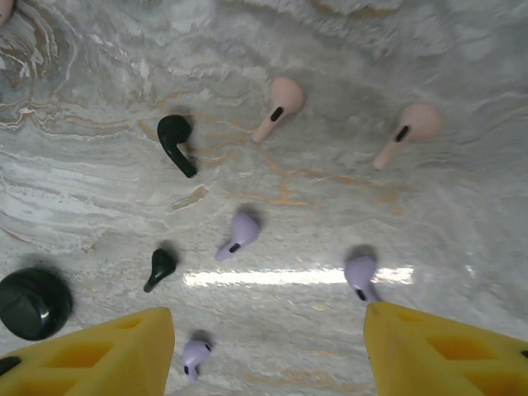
1. How far should the fingers shift up or down, in the wrist frame, to be in line with the pink earbud @ (280, 106)? No need to be exact.
up by 47 millimetres
2. How far ahead, along the approach direction, is the round black case @ (33, 302) from the gripper fingers? No need to be exact.
85 millimetres
3. Check whether the earbuds @ (235, 233) lies right of the TCP. Answer yes or no.
no
4. How much left-right adjustment before the fingers are lined up with the round black case @ (33, 302)? No need to be exact.
left by 150 millimetres
5. Would a 100 millimetres advance of the TCP along its approach vector fall short of the pink earbud @ (280, 106)? Answer yes or no.
no
6. Operator question: is the black earbud @ (161, 267) to the gripper's left in this view? Answer yes or no.
yes
7. By how much should the gripper move forward to bring its tips level with the earbuds @ (235, 233)? No need to be exact.
73 millimetres
8. Is the black earbud @ (161, 267) still farther away than 200 millimetres along the line the tool tip is pointing? Answer yes or no.
no
